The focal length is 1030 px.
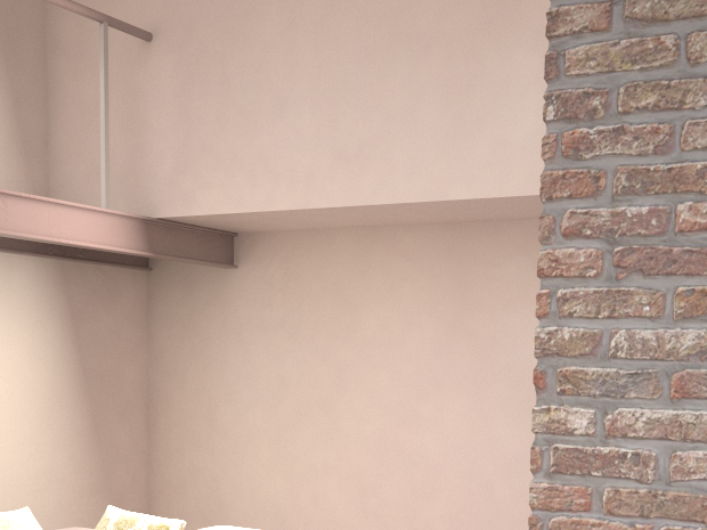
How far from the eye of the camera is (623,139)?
2062 millimetres

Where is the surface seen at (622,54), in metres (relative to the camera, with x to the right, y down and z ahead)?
(0.52, -0.40, 2.08)

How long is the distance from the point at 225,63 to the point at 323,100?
0.66 m

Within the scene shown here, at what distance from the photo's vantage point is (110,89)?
6.17 m

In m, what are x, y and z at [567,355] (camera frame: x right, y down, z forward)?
(0.43, 0.18, 2.08)

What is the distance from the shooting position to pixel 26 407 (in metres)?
6.00

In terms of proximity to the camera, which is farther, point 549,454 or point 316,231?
point 316,231

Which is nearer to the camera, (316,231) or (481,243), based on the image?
(481,243)

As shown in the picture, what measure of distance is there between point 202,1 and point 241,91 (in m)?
0.54

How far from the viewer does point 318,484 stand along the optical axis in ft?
19.7

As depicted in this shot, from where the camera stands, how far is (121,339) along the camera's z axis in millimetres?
6640

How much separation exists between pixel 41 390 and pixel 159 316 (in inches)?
38.1

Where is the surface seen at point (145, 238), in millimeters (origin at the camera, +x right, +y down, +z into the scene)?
(-1121, -120, 5877)

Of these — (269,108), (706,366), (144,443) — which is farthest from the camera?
(144,443)

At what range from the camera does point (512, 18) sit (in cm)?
483

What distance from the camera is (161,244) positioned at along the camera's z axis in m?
5.98

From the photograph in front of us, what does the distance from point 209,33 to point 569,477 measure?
4.23m

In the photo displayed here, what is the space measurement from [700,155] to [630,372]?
424mm

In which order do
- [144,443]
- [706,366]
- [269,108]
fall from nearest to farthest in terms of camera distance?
[706,366] → [269,108] → [144,443]

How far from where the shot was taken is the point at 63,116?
6360 mm

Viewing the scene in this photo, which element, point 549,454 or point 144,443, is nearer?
point 549,454

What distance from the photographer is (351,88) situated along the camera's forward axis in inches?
208

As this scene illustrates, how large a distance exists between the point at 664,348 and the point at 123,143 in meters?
4.58
